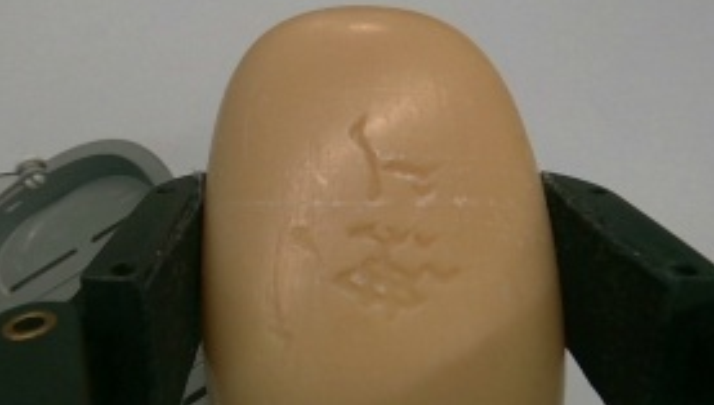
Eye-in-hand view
Please identify which of pixel 601,202 and pixel 24,148 is nearest the camera. Reply in plain English.
Pretty sure it's pixel 601,202.
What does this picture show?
A smooth, rounded orange-tan object that looks like a bar of soap, with marks pressed into its surface, sits between two dark gripper jaws, with part of a grey slotted dish behind on the left.
What is the depth separation between pixel 297,383 and the grey soap dish seen at 11,246, the farther of the two in mm? Reply in plain English.
Looks like 108 millimeters.
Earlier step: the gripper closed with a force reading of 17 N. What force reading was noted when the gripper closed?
The force reading was 17 N.
Between pixel 679,114 and pixel 289,310, which is further from where the shot was taken? Reply in plain English.
Probably pixel 679,114.
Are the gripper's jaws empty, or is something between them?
Something is between them
